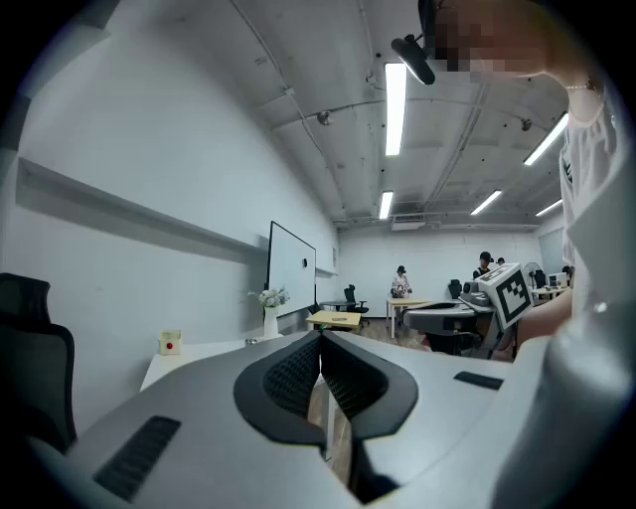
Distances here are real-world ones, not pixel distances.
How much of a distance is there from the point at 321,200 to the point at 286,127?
201.7 centimetres

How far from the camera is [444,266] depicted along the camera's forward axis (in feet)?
13.083

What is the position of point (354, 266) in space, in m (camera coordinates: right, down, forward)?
(1.190, 0.461, 4.996)

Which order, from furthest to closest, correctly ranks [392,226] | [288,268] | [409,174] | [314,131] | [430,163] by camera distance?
1. [392,226]
2. [409,174]
3. [430,163]
4. [314,131]
5. [288,268]

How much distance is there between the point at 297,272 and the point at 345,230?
3.879m

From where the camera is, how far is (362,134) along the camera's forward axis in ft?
6.713

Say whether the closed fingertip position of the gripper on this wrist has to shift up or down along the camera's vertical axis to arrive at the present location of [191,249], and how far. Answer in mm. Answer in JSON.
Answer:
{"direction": "up", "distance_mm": 86}

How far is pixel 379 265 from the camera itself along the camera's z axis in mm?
4740

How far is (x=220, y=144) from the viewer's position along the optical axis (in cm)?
95.9

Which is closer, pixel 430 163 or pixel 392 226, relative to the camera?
pixel 430 163

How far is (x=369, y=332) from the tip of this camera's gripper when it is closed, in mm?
3905

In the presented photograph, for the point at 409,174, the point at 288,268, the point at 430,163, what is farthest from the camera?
the point at 409,174

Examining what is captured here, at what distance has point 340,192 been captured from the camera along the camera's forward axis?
11.387 feet

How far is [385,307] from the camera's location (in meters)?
4.383

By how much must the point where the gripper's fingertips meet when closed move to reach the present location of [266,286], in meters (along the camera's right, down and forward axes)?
(-0.473, 0.244, 1.162)

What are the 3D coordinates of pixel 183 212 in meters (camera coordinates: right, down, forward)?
(-0.854, -0.259, 0.734)

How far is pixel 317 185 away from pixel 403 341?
3830 millimetres

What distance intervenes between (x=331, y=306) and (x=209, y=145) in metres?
3.947

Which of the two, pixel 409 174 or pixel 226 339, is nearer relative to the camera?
pixel 226 339

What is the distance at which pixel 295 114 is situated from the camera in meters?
1.535

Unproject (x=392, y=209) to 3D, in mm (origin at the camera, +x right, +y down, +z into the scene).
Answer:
(2214, -1345, 4202)

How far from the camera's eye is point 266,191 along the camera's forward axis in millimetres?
1607

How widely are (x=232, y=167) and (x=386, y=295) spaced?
16.118 ft

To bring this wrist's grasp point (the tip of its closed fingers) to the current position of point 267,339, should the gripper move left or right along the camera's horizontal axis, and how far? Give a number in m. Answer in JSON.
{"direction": "left", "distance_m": 0.349}

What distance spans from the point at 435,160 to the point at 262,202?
3416mm

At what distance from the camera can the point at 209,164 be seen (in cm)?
88.9

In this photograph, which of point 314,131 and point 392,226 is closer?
point 314,131
